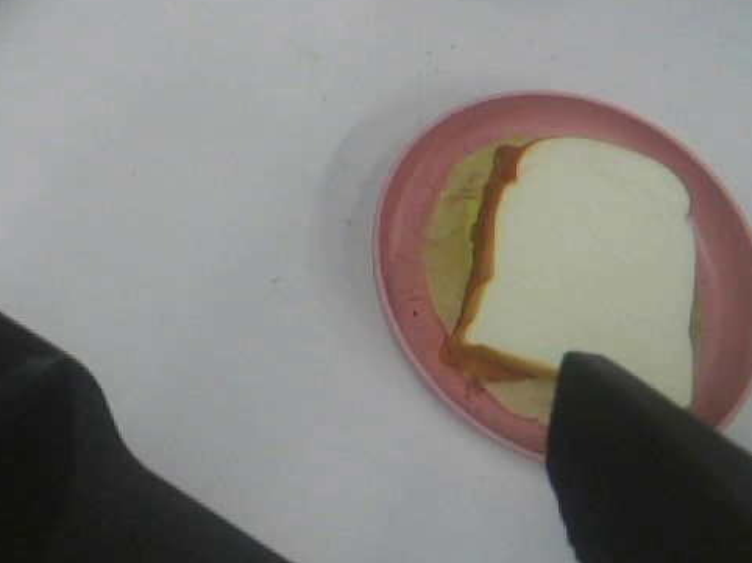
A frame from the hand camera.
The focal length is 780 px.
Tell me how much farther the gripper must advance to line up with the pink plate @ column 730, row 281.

27.3 centimeters

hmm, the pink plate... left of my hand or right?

Right

